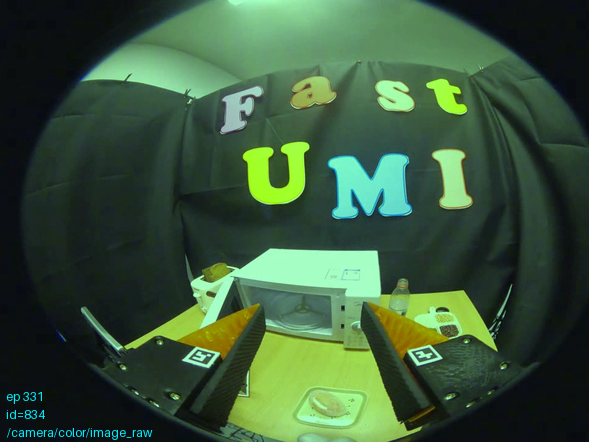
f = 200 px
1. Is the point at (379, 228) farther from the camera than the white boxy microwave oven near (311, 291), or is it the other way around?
the point at (379, 228)
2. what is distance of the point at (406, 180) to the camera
70.2 centimeters
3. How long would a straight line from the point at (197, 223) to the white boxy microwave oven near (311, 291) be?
84.4 centimeters
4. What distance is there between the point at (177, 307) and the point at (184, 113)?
139.8 centimeters
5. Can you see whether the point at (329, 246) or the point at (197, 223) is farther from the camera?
the point at (197, 223)
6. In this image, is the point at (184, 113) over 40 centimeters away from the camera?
yes
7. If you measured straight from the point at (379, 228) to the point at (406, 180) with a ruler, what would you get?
25.9 centimeters
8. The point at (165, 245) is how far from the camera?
94.0 centimeters
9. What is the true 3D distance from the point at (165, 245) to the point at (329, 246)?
89.7 centimeters
